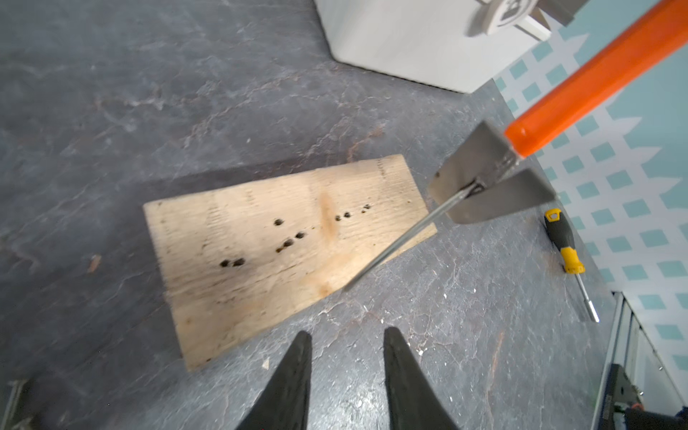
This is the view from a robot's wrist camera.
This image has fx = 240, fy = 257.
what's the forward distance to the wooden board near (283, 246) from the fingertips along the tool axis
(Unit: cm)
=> 6.0 cm
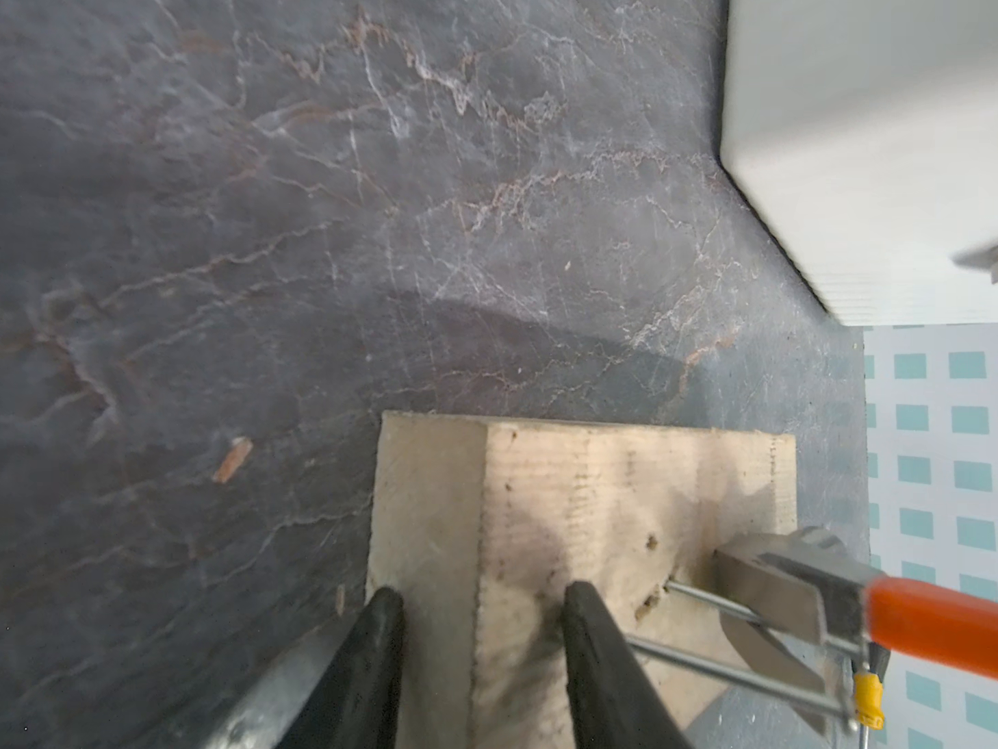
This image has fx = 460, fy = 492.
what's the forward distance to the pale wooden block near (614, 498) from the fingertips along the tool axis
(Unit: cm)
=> 2.1 cm
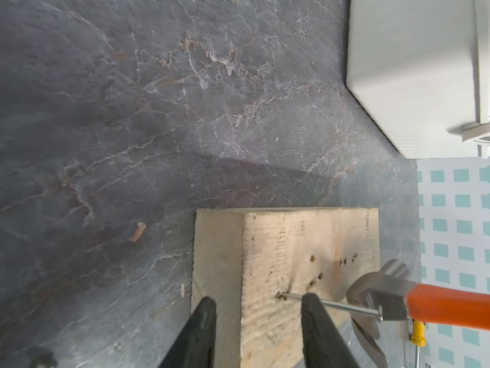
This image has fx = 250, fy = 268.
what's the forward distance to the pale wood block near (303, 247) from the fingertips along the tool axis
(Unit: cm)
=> 5.0 cm
